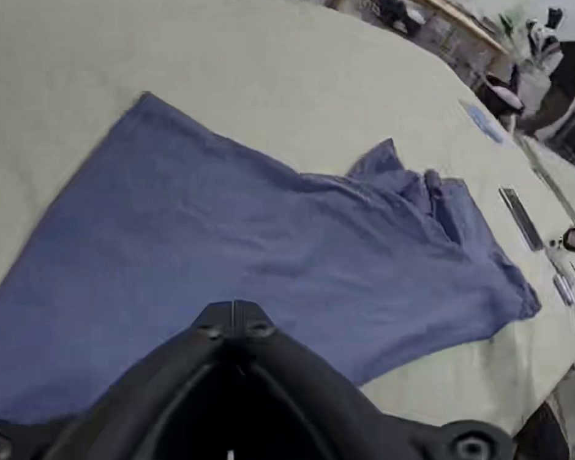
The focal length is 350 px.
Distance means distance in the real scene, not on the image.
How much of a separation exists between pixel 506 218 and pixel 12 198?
81.8cm

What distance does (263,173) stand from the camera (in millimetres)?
392

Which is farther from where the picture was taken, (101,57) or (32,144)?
(101,57)

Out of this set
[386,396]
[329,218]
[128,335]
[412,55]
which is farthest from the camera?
[412,55]

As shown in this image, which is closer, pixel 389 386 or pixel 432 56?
pixel 389 386

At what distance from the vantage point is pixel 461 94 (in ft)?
3.56

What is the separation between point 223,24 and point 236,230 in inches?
18.71

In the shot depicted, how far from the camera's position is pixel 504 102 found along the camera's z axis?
11.440 feet

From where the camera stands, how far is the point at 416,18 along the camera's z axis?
388.3 cm

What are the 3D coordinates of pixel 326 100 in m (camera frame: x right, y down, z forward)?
(0.073, -0.222, 0.578)

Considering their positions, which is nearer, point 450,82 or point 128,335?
point 128,335

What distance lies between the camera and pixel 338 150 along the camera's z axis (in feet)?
1.65

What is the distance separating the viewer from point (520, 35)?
328.1 centimetres

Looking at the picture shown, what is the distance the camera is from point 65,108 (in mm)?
298

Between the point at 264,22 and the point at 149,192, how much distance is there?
1.873 ft

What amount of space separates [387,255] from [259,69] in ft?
1.18

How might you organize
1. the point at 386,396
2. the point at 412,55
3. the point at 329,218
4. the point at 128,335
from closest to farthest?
the point at 128,335, the point at 386,396, the point at 329,218, the point at 412,55

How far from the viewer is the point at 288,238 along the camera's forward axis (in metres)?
0.36

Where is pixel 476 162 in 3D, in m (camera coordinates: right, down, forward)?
(0.455, -0.136, 0.756)

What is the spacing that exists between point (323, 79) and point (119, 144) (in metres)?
0.45

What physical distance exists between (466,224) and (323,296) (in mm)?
315

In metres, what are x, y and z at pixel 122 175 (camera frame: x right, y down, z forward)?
(-0.153, -0.047, 0.295)

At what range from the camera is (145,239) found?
278mm
